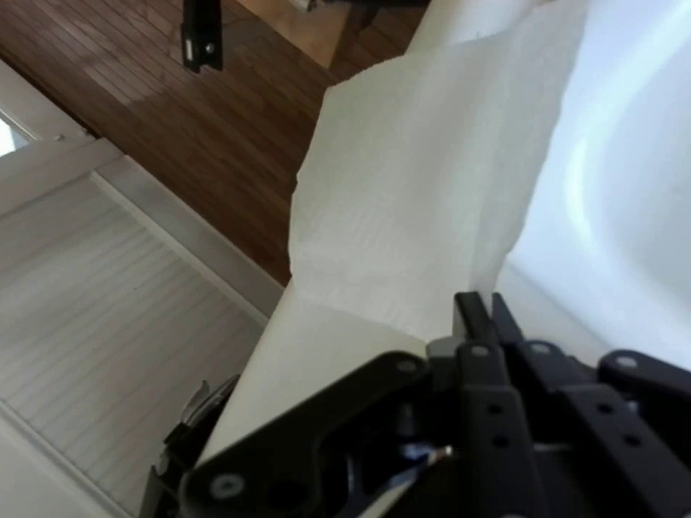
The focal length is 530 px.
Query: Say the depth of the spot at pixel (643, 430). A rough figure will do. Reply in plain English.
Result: The depth of the spot at pixel (643, 430) is 0.09 metres.
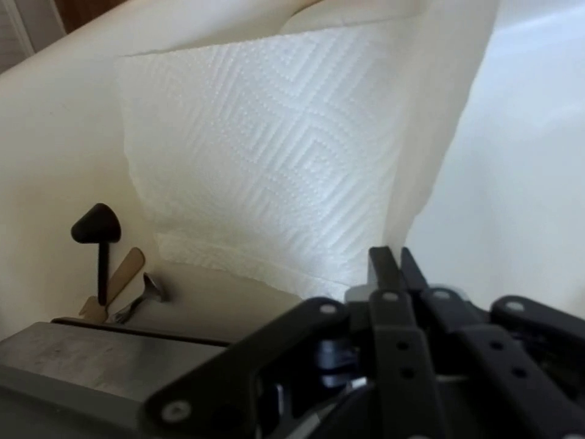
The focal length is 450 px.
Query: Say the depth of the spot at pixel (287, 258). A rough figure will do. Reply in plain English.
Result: The depth of the spot at pixel (287, 258) is 0.28 metres.
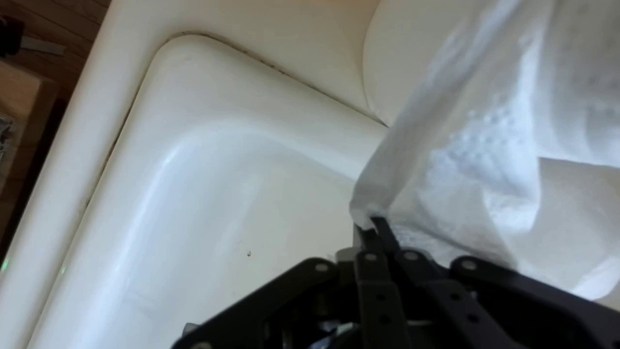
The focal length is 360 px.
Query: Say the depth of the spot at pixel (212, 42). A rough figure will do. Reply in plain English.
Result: The depth of the spot at pixel (212, 42) is 0.24 metres.
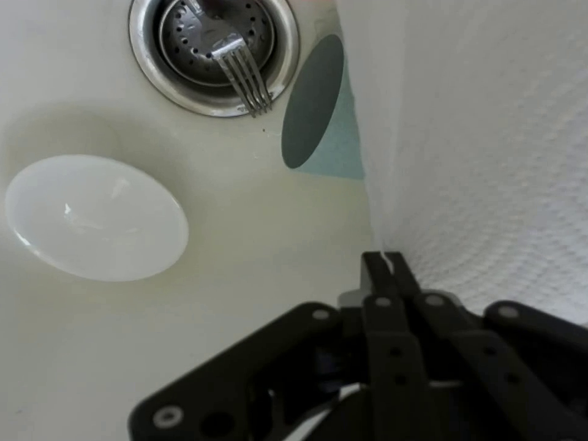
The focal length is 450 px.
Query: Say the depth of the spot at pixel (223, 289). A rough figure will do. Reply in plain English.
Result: The depth of the spot at pixel (223, 289) is 0.46 metres.
